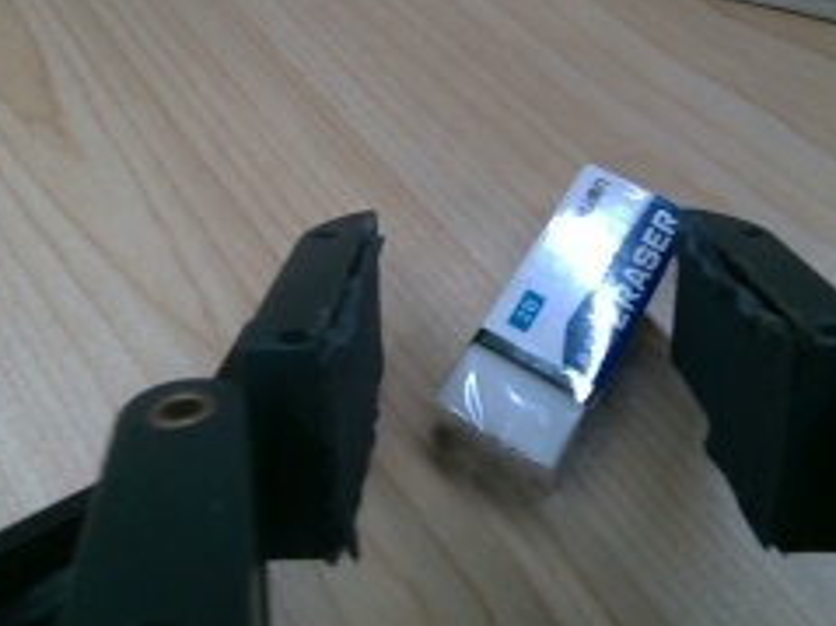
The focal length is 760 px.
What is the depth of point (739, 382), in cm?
7.6
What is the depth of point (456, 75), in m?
0.135
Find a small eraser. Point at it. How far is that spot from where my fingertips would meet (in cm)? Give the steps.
Where the fingertips would meet: pixel (527, 260), depth ≈ 11.2 cm
Small eraser: pixel (536, 365), depth ≈ 9.7 cm
Forward = object depth − fingertip depth = 9.7 − 11.2 = -1.5 cm
Right of the fingertips ≈ 0.0 cm
Down from the fingertips ≈ 1.2 cm
Distance = √(forward² + right² + down²) = √((-1.5)² + 0.0² + 1.2²) = 1.9 cm
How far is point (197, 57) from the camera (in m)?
0.138
